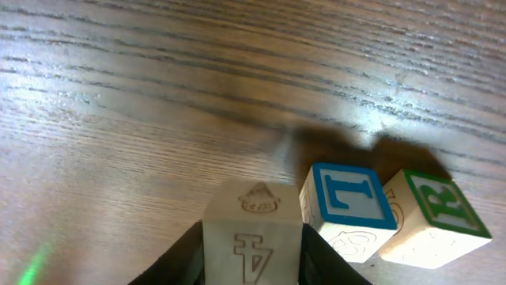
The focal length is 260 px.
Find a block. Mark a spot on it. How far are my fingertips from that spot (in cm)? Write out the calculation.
Where the fingertips would meet: pixel (250, 236), depth: about 9.5 cm
Block: pixel (443, 230), depth: about 9.5 cm
Forward = object depth - fingertip depth = 9.5 - 9.5 = 0.0 cm
Right of the fingertips: about 7.2 cm
Down from the fingertips: about -0.2 cm
Straight-line distance = sqrt(forward^2 + right^2 + down^2) = sqrt(0.0^2 + 7.2^2 + (-0.2)^2) = 7.2 cm
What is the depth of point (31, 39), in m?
0.083
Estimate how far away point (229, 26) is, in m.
0.078
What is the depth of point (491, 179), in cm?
11.9
